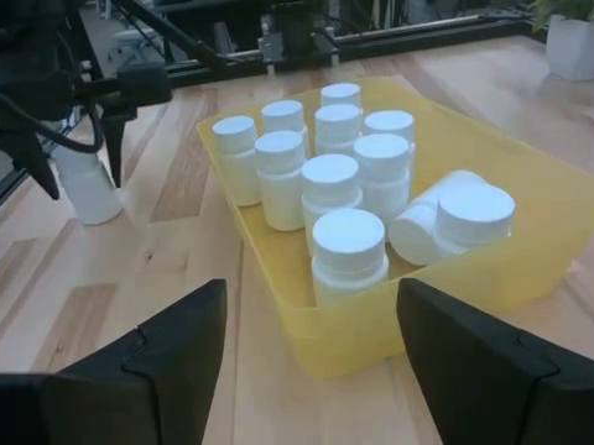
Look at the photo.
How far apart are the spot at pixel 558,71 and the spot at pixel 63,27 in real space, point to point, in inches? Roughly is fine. 22 inches.
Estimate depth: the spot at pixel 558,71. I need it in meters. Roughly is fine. 0.51 meters.
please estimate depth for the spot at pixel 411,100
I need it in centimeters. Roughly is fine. 36 centimeters.
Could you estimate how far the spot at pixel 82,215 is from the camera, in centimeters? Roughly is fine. 36 centimeters.
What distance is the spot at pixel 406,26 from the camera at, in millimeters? 732 millimeters.
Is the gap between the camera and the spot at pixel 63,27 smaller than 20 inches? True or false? True.
